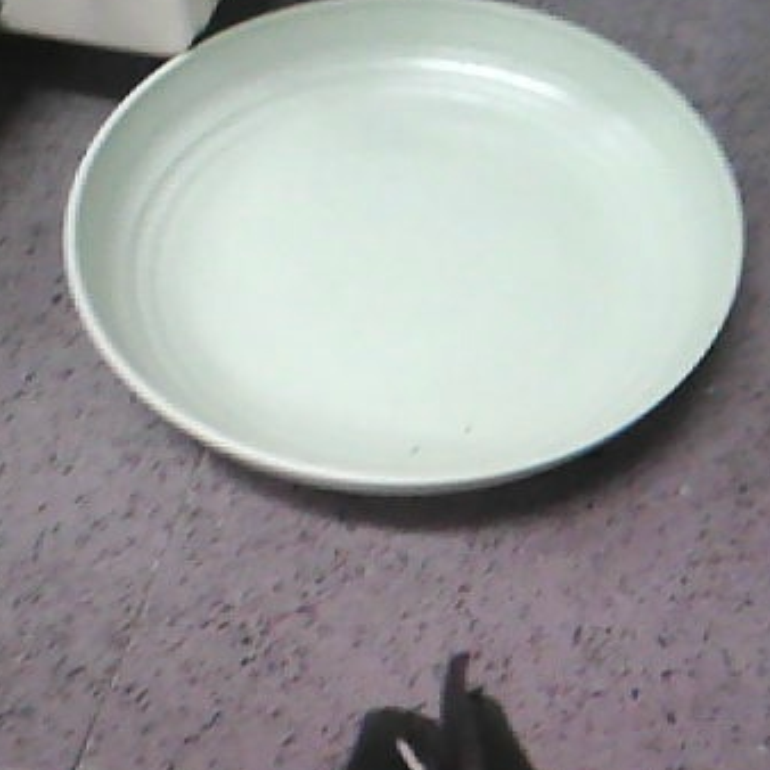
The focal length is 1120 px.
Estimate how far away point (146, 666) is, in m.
0.282
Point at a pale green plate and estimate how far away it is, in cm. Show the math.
Location: (399, 244)
Edge pixels: (67, 243), (741, 243)
Span in the image = 741 - 67 = 674 px
Actual span: about 19.6 cm
Distance from the camera = focal length * actual span / span in the image = 1120 * 19.6 / 674 = 32.6 cm
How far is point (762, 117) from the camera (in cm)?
40.4
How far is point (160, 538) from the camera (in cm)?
30.3
